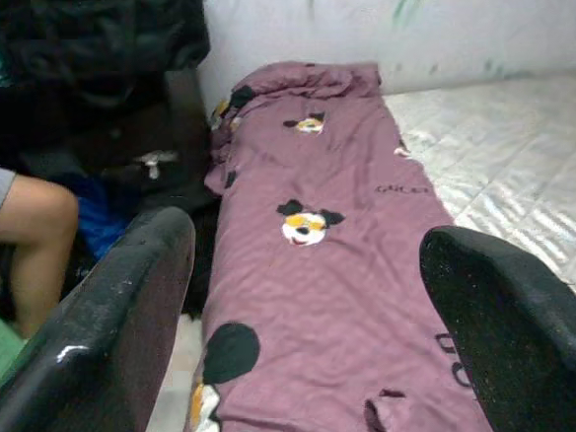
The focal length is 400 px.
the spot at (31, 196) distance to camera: 79 centimetres
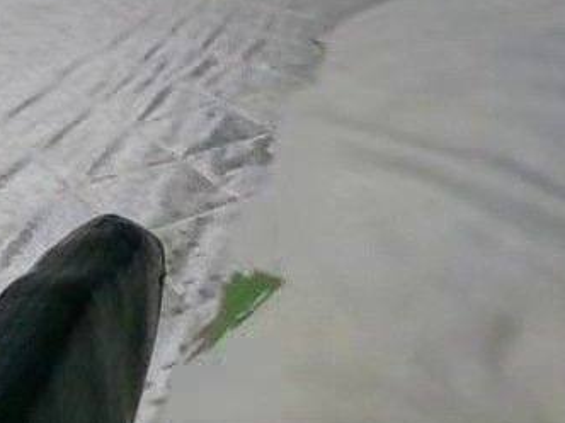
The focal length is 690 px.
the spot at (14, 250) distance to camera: 50 centimetres
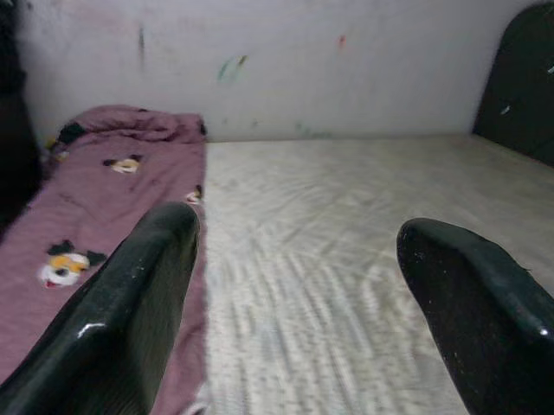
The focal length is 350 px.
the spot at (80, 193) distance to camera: 91 centimetres
